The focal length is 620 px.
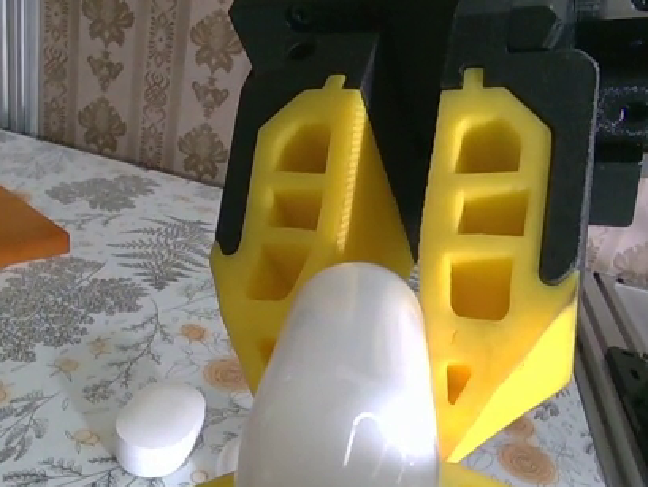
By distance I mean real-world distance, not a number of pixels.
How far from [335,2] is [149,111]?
722 mm

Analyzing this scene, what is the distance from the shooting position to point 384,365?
0.07 m

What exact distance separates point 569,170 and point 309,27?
65 mm

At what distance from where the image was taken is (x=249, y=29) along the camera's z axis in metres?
0.14

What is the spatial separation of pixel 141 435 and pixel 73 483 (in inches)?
1.60

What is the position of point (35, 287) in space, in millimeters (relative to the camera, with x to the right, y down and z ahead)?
(-217, 34, 468)

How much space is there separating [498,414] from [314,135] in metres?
0.06

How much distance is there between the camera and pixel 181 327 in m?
0.46

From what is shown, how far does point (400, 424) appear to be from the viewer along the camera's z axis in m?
0.06

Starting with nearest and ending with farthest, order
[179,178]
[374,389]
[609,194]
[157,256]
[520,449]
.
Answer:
[374,389] < [609,194] < [520,449] < [157,256] < [179,178]

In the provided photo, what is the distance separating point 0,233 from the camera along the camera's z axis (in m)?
0.50

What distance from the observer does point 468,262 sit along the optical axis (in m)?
0.10

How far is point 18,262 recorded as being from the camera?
1.622ft

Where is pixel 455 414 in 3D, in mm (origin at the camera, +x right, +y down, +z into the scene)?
(20, 27, 94)

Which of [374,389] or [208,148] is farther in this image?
[208,148]

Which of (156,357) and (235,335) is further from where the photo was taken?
(156,357)

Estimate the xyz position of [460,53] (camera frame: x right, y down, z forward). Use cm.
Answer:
(2.4, -3.3, 11.0)

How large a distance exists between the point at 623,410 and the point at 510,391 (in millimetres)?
437

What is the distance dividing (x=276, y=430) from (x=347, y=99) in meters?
0.07

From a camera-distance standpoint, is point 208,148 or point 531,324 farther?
point 208,148

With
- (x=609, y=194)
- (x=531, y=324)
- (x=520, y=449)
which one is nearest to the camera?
(x=531, y=324)

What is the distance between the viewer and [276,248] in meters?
0.11

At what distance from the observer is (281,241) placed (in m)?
0.11
